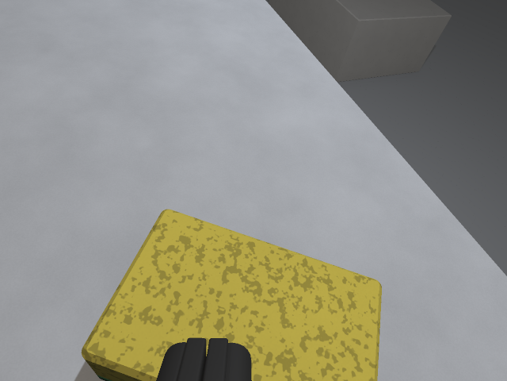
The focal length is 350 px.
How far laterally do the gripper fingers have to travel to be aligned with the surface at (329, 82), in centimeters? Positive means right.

8.4

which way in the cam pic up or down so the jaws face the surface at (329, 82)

up

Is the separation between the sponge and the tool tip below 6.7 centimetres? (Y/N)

Y

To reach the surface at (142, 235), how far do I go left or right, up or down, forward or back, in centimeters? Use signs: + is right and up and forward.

-4.4, 1.1, 8.7

